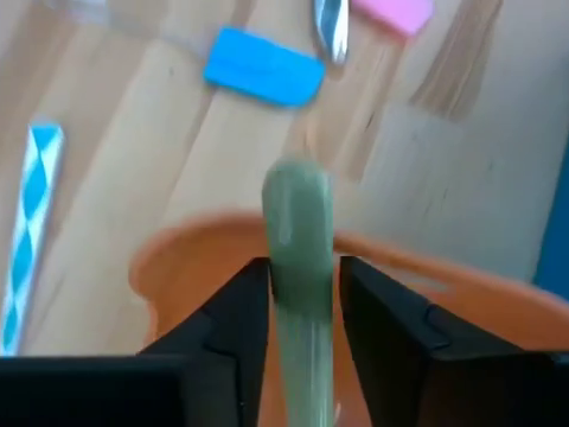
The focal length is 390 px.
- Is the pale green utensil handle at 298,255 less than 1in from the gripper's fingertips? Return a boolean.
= True
